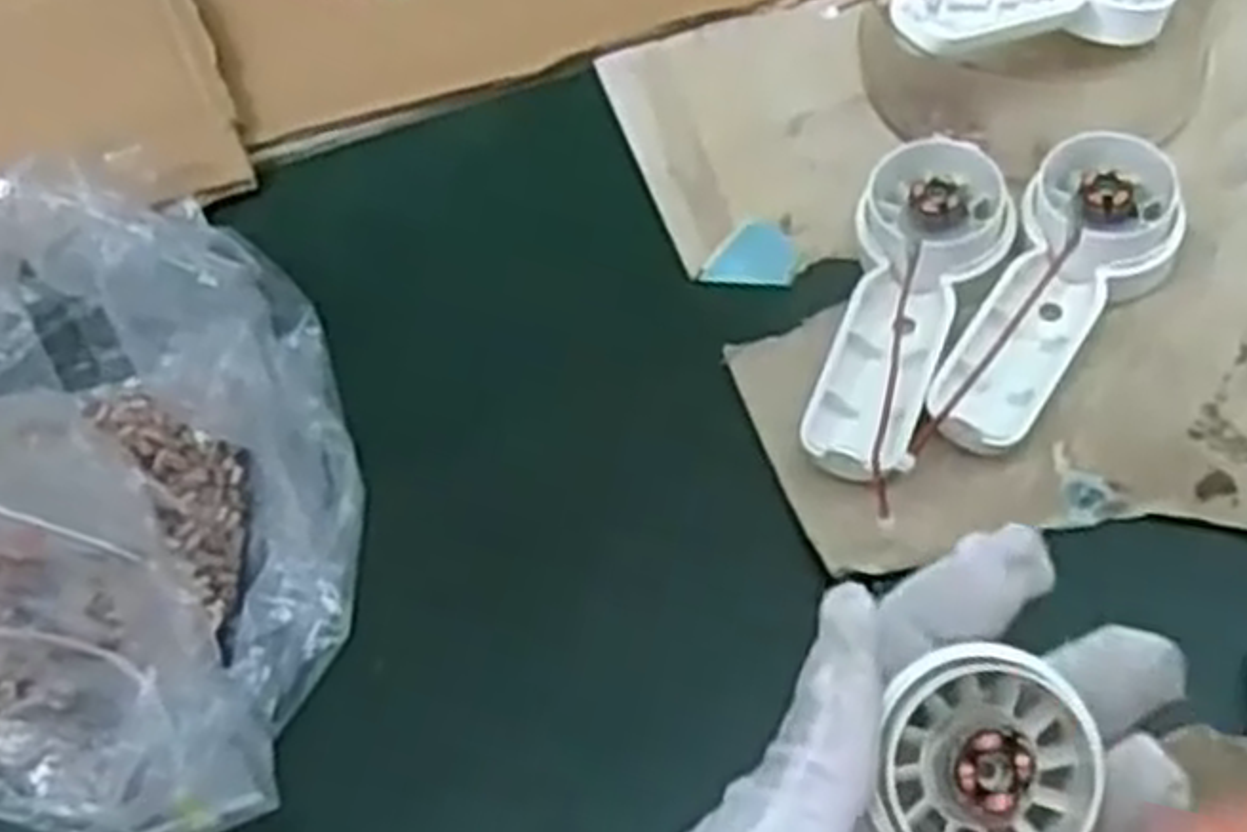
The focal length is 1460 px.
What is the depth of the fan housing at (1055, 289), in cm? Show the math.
Opposite edges: (1140, 137), (986, 454)
Physical size ≈ 10.4 cm
Size in the image = sqrt((1140 - 986)^2 + (454 - 137)^2) = 352 px
Distance = focal length * physical size / size in the image = 1460 * 10.4 / 352 = 43.1 cm
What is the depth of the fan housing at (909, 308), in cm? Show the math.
Opposite edges: (974, 144), (821, 470)
Physical size ≈ 10.6 cm
Size in the image = sqrt((974 - 821)^2 + (470 - 144)^2) = 360 px
Distance = focal length * physical size / size in the image = 1460 * 10.6 / 360 = 43.0 cm
